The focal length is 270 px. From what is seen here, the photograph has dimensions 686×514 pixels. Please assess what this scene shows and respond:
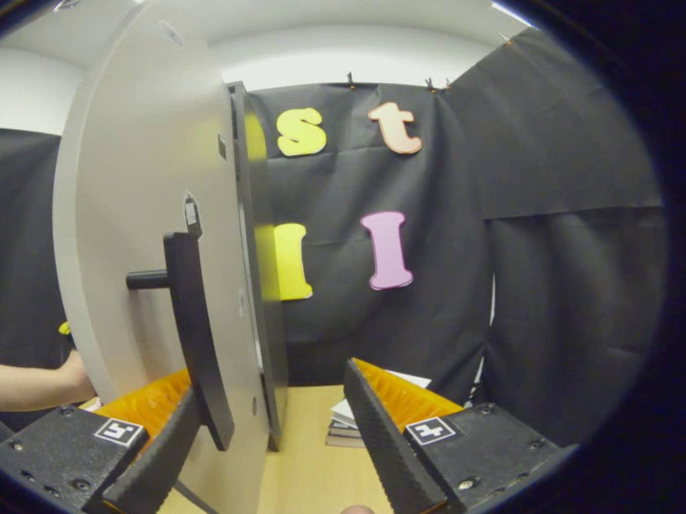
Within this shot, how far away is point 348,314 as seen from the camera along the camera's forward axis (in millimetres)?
940

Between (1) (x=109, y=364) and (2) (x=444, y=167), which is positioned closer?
(1) (x=109, y=364)

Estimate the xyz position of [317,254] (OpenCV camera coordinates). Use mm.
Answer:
(-90, -12, 937)

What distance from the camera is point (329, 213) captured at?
3.137ft

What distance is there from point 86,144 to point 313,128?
1047 millimetres

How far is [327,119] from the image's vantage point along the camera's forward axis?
95.7cm

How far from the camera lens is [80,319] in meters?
0.063

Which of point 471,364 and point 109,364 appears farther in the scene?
point 471,364

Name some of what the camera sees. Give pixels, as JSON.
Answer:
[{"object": "open door", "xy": [149, 233]}]

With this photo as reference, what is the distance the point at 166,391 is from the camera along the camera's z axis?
0.084 metres

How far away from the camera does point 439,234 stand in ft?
3.335

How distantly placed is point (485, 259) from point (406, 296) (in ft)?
1.430

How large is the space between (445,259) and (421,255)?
119 millimetres

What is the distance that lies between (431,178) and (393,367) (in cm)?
87.9

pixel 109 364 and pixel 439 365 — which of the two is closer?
pixel 109 364

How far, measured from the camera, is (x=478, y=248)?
1.047 meters

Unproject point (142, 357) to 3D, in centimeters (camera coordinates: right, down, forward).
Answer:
(-9.9, 6.1, 9.6)

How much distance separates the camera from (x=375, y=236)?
953mm
